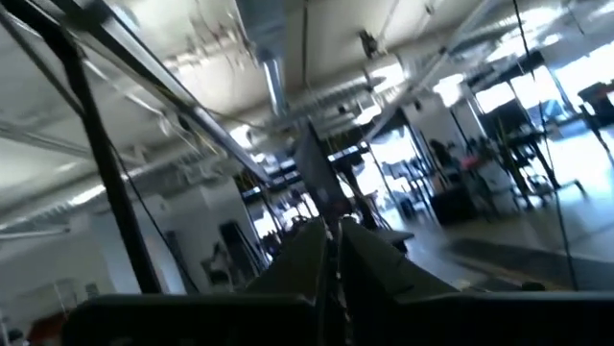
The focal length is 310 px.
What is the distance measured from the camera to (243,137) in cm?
443.5

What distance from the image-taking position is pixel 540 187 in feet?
13.31

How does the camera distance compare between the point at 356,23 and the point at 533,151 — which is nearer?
the point at 356,23

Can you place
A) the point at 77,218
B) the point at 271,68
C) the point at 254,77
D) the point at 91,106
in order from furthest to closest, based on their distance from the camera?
1. the point at 77,218
2. the point at 254,77
3. the point at 271,68
4. the point at 91,106

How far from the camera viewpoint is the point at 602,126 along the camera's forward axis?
3.84m

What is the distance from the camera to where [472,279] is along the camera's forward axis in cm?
277.6

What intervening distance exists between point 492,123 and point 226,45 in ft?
12.76

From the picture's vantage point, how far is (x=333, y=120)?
5035 mm

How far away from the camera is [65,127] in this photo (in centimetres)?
310.5

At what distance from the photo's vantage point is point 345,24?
315.2cm

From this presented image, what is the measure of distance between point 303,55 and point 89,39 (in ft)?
7.14

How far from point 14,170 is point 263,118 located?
114.15 inches

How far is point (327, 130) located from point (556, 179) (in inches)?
127.15

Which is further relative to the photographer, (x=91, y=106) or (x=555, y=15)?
(x=555, y=15)

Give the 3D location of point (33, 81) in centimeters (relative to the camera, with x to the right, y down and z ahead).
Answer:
(-213.5, -73.7, 241.7)

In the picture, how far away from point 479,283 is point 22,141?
14.470 ft

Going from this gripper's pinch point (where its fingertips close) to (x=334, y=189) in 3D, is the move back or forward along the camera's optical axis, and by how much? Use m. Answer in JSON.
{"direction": "forward", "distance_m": 1.074}

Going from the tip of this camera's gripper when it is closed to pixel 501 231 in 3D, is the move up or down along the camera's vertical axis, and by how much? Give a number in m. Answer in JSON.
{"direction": "down", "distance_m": 0.634}

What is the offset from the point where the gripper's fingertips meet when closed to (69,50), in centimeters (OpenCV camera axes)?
(-59.8, -32.9, 65.8)

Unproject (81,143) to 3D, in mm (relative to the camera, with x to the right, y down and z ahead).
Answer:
(-2533, -354, 3486)

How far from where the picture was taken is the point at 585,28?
397.8cm

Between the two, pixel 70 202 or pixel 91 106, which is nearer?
pixel 91 106

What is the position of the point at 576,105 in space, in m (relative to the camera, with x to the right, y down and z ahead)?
(3.559, -0.912, 4.020)

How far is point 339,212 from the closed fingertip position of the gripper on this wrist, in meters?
1.10

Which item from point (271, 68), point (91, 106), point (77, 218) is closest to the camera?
point (91, 106)

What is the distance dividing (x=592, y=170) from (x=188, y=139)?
535.6cm

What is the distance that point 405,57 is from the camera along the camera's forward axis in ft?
13.36
